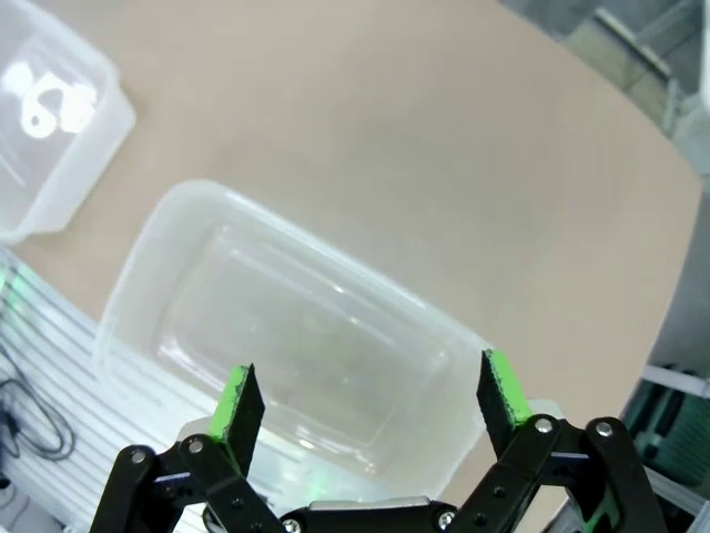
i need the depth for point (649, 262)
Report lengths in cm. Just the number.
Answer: 42.5
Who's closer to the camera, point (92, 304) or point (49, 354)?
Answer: point (92, 304)
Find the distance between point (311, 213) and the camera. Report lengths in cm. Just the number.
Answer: 39.7
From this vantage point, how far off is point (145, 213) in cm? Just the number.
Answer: 38.5
